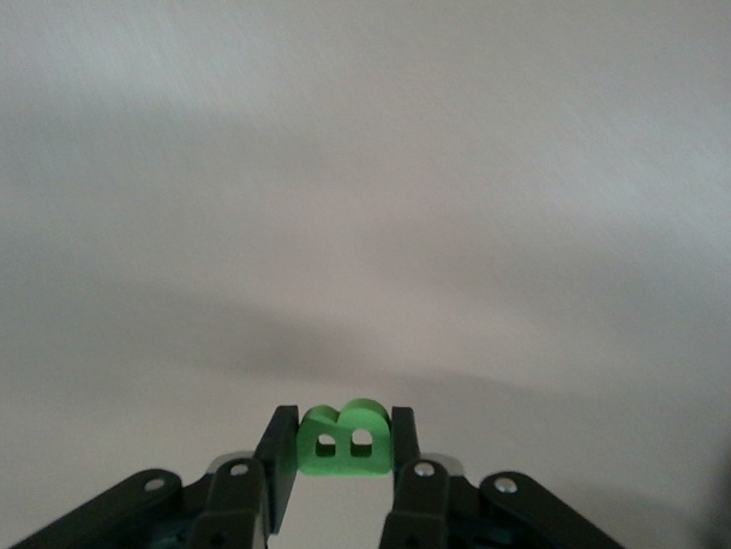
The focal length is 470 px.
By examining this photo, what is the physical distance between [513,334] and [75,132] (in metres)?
0.212

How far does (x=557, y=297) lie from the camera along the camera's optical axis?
205mm

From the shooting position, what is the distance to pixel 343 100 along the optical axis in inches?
7.54

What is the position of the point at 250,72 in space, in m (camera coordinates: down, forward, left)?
(-0.083, 0.191, 0.047)

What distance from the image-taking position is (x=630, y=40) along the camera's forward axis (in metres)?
0.180

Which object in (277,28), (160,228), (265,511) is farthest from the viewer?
(160,228)

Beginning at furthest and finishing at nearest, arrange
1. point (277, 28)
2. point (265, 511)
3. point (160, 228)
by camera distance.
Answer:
point (160, 228) > point (277, 28) > point (265, 511)

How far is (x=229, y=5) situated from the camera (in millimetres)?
186

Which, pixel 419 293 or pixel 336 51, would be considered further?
pixel 419 293

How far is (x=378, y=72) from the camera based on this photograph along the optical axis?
188mm

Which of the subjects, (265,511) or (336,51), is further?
(336,51)

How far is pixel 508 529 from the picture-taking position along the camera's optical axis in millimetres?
100

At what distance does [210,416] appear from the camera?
0.752 feet

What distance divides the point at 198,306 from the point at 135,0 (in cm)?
13.0

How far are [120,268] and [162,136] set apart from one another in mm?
64

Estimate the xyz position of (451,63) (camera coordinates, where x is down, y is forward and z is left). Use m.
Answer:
(-0.085, 0.186, -0.035)

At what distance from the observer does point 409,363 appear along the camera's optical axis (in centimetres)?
21.6

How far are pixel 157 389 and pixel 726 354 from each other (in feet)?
0.875

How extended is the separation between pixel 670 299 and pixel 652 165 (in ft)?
0.197

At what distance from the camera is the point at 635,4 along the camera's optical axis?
0.177 meters

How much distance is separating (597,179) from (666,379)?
0.099m

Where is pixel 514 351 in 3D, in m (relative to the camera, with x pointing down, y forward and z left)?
(0.035, 0.212, -0.068)

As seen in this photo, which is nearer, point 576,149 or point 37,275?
point 576,149
